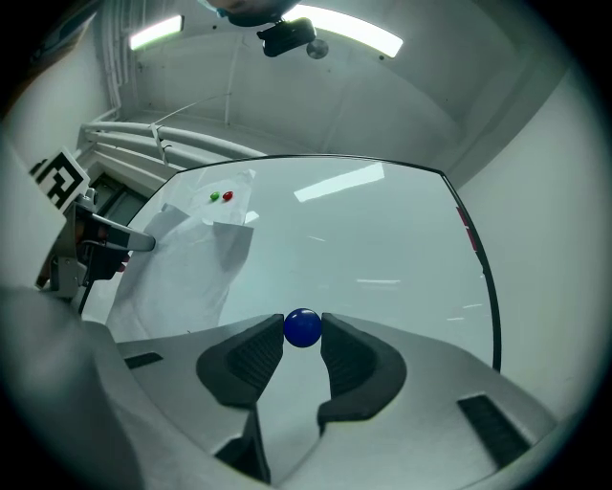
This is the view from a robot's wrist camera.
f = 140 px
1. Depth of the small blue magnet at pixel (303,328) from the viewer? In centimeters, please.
9.7 centimetres.
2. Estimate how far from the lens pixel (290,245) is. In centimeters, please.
22.7 centimetres.
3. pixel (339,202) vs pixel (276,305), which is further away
Pixel (339,202).
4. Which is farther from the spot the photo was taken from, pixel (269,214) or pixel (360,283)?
Pixel (269,214).
